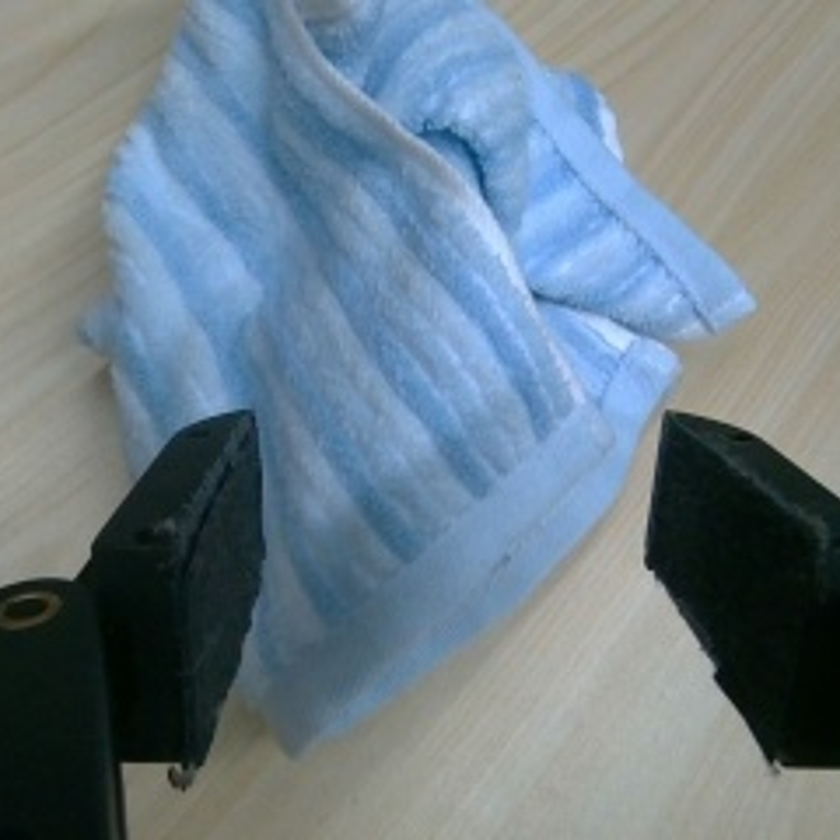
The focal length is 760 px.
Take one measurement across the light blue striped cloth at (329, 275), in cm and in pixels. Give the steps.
Real size ≈ 16.0 cm
Edges: (169, 64), (552, 568)
Size in pixels = √((552 - 169)² + (568 - 64)²) = 633 px
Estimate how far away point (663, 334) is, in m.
0.211
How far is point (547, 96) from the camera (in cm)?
21.9
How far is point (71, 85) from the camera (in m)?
0.222
